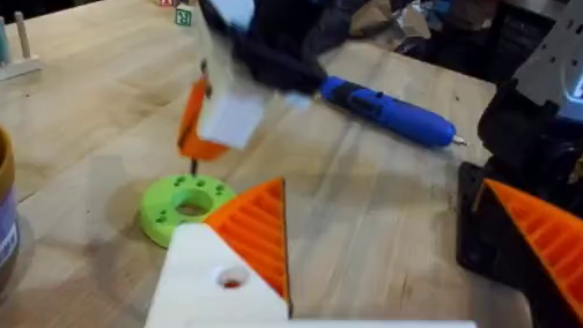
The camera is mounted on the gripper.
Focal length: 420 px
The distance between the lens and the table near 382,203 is 471 mm.
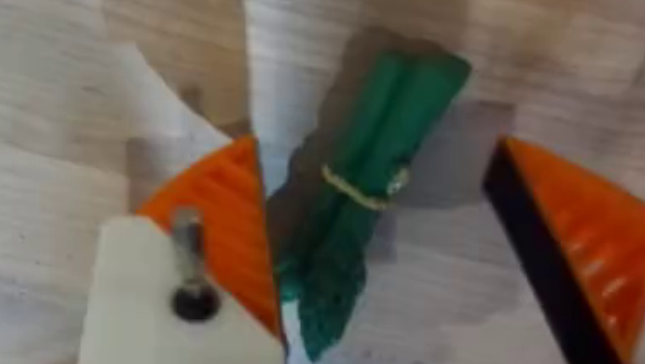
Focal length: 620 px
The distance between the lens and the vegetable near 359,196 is 198 mm.
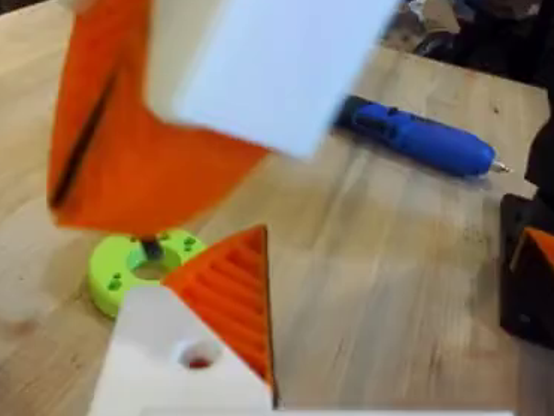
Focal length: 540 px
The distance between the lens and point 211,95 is 87 mm.
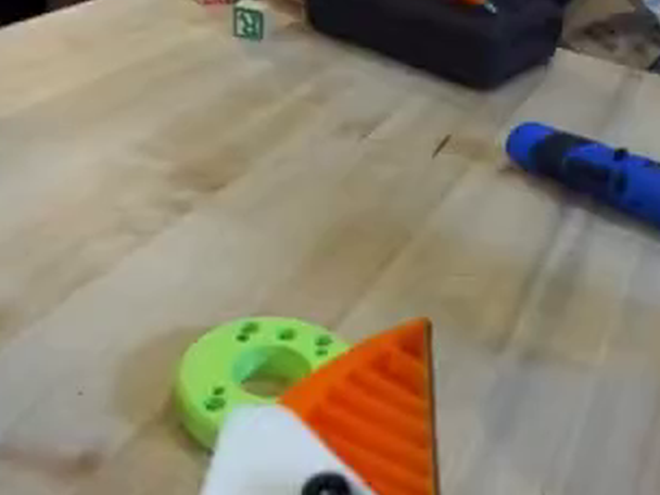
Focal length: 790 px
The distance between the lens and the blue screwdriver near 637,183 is 572 mm.
